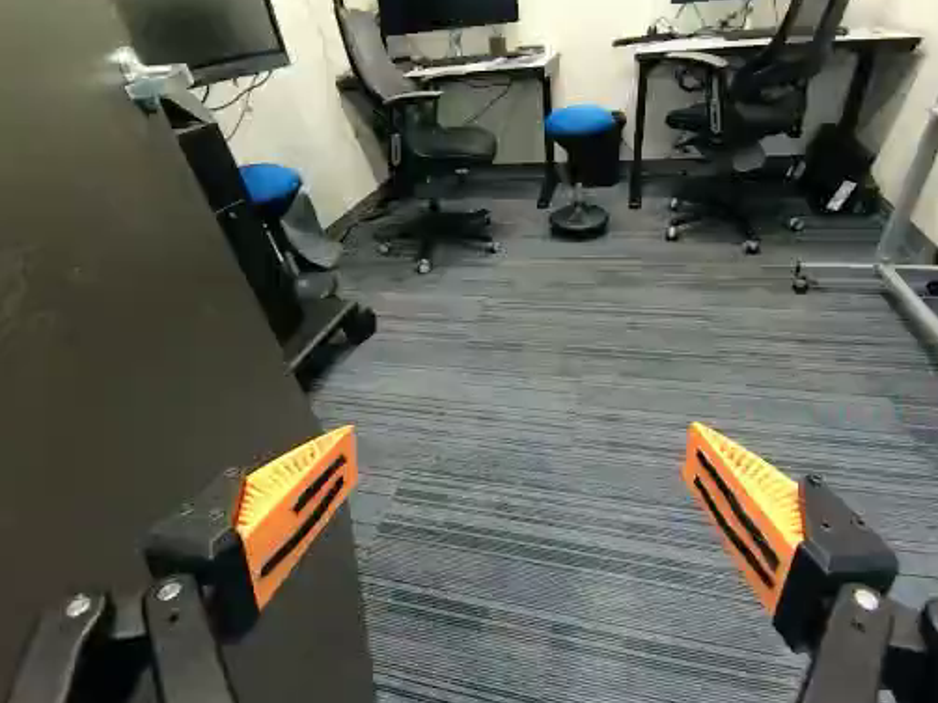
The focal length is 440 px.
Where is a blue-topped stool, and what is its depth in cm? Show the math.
Position in the image: (590, 131)
Endpoints: (585, 105), (585, 237)
Span in pixels = 237 − 105 = 132 px
Physical span ≈ 60.5 cm
Distance from the camera = focal length × physical span / span in pixels = 440 × 60.5 / 132 = 201.7 cm
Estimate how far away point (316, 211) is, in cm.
244.9
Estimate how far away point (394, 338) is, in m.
1.76
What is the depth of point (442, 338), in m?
1.73
